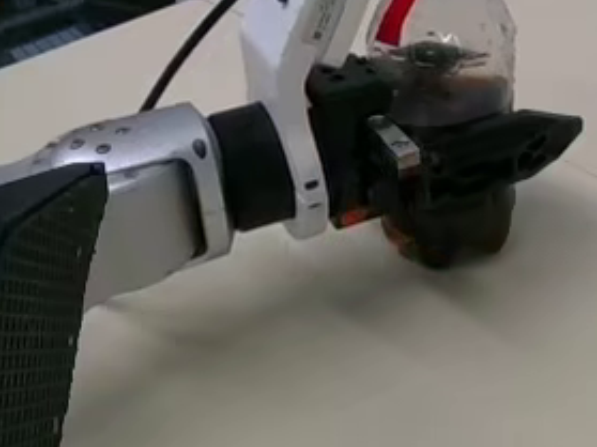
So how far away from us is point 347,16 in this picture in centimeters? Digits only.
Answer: 29.1
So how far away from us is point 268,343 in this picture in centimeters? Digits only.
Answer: 35.6
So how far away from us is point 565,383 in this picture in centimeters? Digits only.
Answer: 31.1
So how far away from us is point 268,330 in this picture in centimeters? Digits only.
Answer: 36.2
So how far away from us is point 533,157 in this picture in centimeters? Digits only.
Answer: 34.2
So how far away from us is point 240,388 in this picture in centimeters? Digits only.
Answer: 34.0
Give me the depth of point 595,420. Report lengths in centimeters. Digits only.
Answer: 29.7
